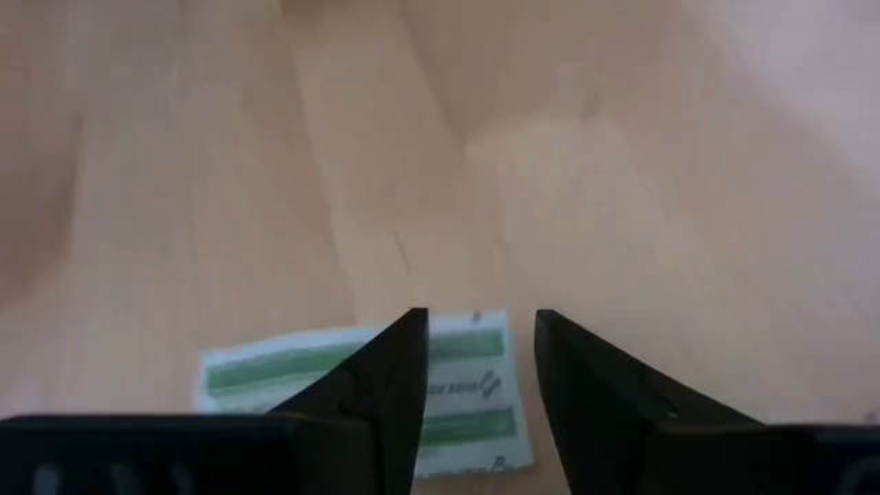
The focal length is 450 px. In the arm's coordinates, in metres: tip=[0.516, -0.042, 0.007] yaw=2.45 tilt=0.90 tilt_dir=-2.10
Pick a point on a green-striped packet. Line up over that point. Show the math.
Green-striped packet: at (473, 330)
Where the gripper would land: (488, 339)
Offset right in the image ≈ -0.004 m
Offset up in the image ≈ 0.003 m
Image right, in the arm's axes = (cos(yaw), sin(yaw)) = (cos(2.45), sin(2.45)) = (-0.770, 0.638)
Image up, in the arm's axes = (-sin(yaw), cos(yaw)) = (-0.638, -0.770)
Move = offset right × image right + offset up × image up = -0.004 × (-0.770, 0.638) + 0.003 × (-0.638, -0.770) = (0.001, -0.005) m
Goal = tip + move = (0.516, -0.042) + (0.001, -0.005) = (0.517, -0.047) m
Distance to move = √(0.001² + (-0.005)²) = 0.005 m
Lined up already (within 0.02 m)? 0.005 < 0.02, so yes
